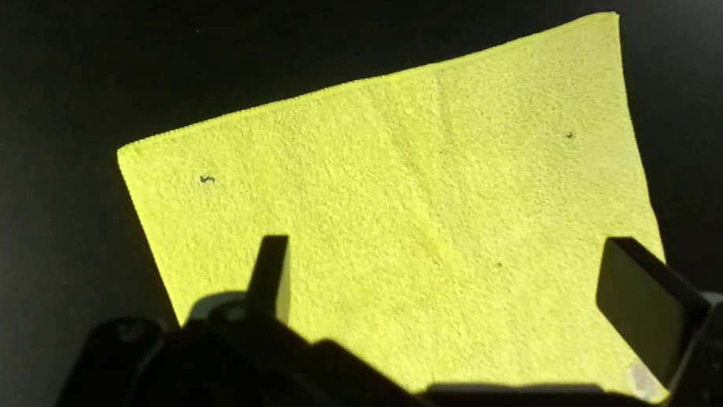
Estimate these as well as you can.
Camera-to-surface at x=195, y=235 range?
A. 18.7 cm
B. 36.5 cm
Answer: B. 36.5 cm
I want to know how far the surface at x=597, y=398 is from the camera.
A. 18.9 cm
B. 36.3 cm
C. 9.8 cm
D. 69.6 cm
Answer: C. 9.8 cm
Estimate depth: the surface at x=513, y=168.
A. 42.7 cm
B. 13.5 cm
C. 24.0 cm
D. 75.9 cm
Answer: A. 42.7 cm
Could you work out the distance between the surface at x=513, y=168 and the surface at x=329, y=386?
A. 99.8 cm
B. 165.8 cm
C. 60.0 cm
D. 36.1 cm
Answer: D. 36.1 cm
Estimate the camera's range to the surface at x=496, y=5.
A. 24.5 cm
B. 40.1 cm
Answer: B. 40.1 cm
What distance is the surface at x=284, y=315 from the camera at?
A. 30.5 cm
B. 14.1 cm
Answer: B. 14.1 cm
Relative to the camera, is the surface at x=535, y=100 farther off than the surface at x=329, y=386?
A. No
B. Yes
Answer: B. Yes
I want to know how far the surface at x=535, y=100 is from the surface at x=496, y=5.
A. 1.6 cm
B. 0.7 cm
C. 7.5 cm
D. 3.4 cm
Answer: C. 7.5 cm
